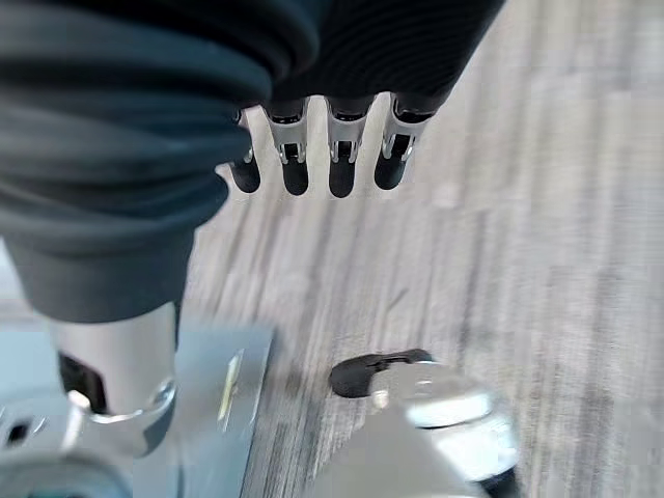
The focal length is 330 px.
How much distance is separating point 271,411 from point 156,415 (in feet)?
1.896

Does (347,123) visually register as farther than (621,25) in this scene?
No

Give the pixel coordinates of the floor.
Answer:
(499, 206)

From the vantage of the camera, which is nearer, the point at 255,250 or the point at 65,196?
the point at 65,196

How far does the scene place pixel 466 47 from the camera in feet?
0.300

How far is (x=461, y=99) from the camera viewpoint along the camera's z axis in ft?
2.026

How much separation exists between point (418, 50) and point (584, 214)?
1.955ft

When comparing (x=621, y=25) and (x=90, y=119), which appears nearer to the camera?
(x=90, y=119)

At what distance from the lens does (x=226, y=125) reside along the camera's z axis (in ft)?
0.218

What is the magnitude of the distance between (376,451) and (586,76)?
0.728 meters

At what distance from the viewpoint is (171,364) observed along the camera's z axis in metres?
0.084

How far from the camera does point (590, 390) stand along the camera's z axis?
0.486m

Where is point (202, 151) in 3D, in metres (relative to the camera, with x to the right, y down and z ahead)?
(-0.022, -0.021, 0.062)

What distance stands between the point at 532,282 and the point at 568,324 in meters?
0.078

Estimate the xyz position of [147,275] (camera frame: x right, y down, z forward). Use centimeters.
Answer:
(-3.1, 0.2, 6.1)

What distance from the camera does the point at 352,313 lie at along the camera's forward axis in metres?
0.607

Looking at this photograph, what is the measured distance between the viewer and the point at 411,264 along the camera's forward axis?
59.3 centimetres

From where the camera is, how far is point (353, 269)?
0.622m
